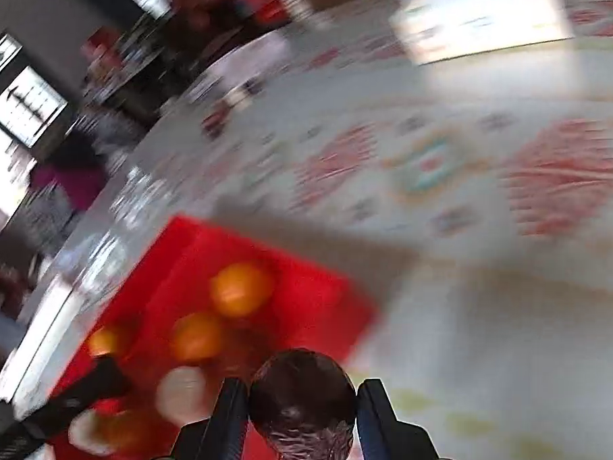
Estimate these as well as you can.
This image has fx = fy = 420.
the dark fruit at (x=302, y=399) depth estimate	105 mm
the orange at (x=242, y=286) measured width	39 mm
